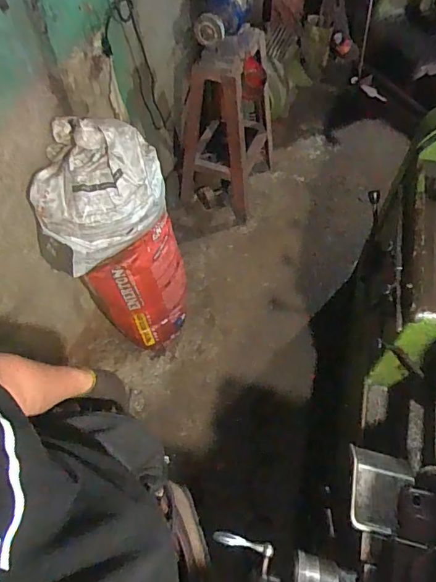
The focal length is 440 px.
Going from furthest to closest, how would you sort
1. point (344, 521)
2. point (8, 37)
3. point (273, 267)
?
point (273, 267) > point (344, 521) > point (8, 37)

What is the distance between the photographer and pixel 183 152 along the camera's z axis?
206.1cm

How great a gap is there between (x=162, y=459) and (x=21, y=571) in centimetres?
42.8

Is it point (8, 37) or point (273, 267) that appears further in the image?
point (273, 267)

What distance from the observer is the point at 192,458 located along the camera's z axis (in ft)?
5.087

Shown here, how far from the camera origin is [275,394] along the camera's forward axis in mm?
1625

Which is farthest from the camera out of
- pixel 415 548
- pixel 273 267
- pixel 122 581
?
pixel 273 267

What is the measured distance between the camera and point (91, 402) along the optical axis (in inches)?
31.36

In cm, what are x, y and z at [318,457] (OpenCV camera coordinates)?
(33.8, 56.1, 149.1)

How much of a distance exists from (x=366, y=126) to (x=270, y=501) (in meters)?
1.921

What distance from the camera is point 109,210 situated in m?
1.185

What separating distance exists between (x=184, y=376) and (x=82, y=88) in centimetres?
104.1

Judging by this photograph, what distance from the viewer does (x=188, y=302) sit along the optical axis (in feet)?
6.094

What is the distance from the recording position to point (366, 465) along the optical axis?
0.743 meters

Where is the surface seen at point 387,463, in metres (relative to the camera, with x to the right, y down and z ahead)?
(0.289, 0.295, 0.755)

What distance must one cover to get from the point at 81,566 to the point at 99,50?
4.322 ft

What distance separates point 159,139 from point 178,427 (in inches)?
46.74

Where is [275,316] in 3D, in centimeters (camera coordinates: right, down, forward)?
(23.9, 10.4, 183.1)

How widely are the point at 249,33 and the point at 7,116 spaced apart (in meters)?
1.079

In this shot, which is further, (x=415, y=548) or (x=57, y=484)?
(x=415, y=548)

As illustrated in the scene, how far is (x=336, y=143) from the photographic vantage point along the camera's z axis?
233.2 cm

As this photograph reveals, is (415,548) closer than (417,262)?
Yes

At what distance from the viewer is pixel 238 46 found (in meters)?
1.566
